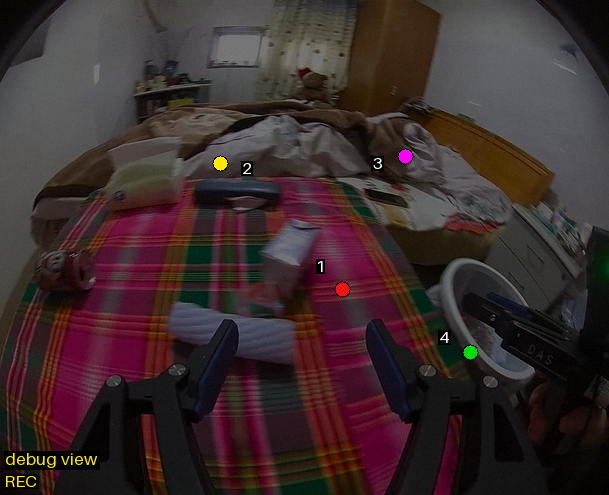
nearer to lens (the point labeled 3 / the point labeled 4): The point labeled 4
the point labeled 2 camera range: 51.1 centimeters
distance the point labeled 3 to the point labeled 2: 76.5 centimeters
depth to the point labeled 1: 26.0 centimeters
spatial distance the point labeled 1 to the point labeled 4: 18.2 centimeters
